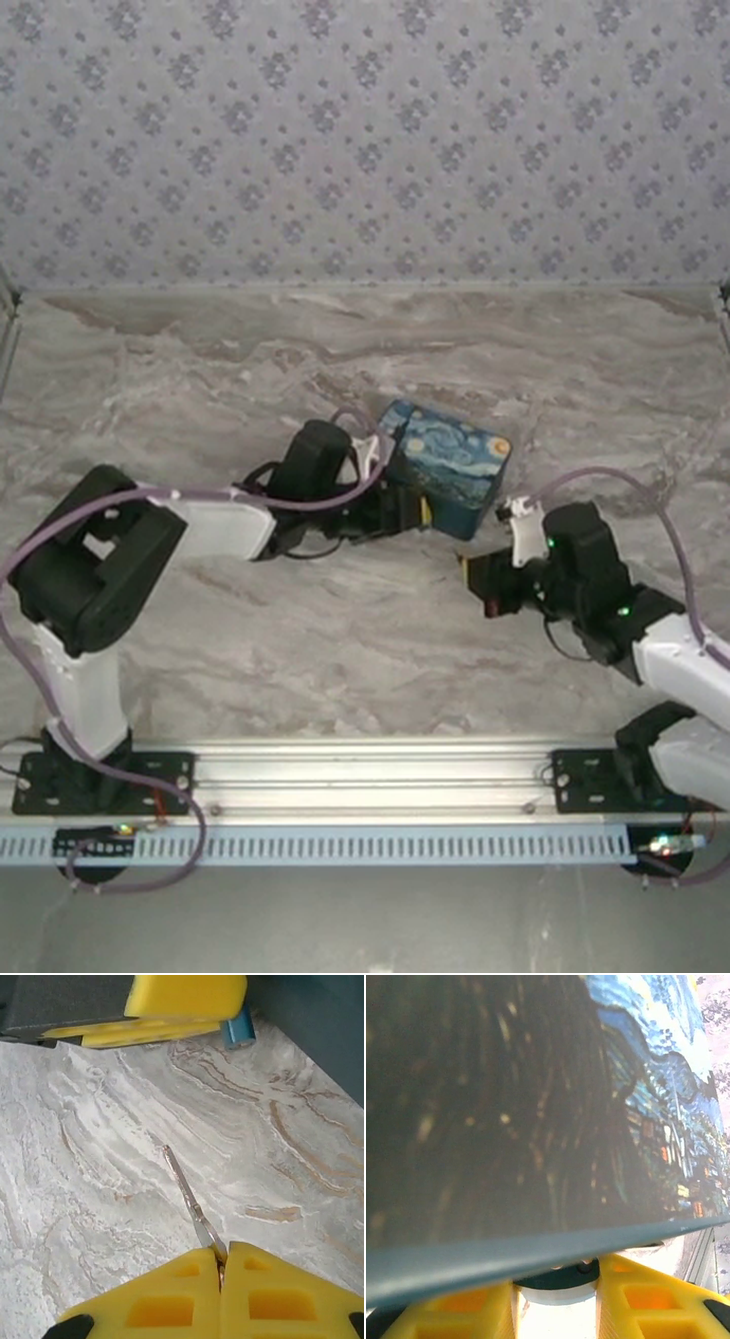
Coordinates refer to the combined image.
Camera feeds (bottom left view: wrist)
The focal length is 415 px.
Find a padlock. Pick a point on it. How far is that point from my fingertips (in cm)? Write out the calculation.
Where the fingertips would meet: pixel (219, 1268), depth ~ 9.3 cm
Padlock: pixel (239, 1027), depth ~ 13.6 cm
Ahead = object depth - fingertip depth = 13.6 - 9.3 = 4.3 cm
Right of the fingertips ~ 0.7 cm
Down from the fingertips ~ -6.3 cm
Distance = sqrt(ahead**2 + right**2 + down**2) = sqrt(4.3**2 + 0.7**2 + (-6.3)**2) = 7.7 cm
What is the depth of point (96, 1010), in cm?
11.2
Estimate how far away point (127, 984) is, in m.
0.112
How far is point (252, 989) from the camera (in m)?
0.183
